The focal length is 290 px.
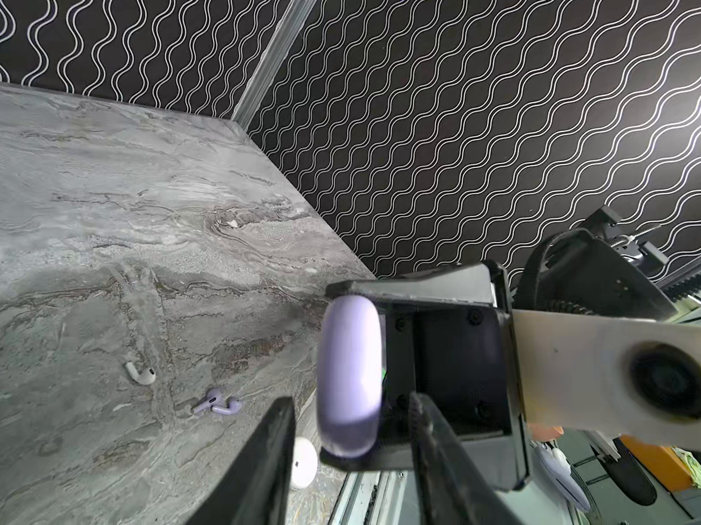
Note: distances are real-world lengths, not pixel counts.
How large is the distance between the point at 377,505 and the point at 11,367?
41.9 centimetres

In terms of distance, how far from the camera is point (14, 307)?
28.6 cm

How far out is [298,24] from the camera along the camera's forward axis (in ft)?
2.456

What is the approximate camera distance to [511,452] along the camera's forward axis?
0.413 ft

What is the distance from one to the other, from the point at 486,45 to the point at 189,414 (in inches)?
31.51

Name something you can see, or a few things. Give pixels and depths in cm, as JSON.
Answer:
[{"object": "white earbud", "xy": [139, 372], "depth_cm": 32.1}]

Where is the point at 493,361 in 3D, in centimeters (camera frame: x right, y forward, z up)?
(6.7, 13.9, -4.3)

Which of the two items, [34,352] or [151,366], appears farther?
[151,366]

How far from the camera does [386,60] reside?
69.2 cm

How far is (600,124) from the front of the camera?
0.566 meters

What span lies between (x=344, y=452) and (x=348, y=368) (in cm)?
2.4

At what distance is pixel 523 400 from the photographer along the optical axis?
5.49 inches

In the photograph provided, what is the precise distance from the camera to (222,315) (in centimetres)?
42.8

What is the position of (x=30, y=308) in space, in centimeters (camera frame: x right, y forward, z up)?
(-31.2, 29.4, -4.1)

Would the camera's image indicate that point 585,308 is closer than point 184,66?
Yes

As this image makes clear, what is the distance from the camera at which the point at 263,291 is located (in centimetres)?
50.8

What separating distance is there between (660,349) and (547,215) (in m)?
0.656

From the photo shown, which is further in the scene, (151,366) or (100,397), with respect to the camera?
(151,366)
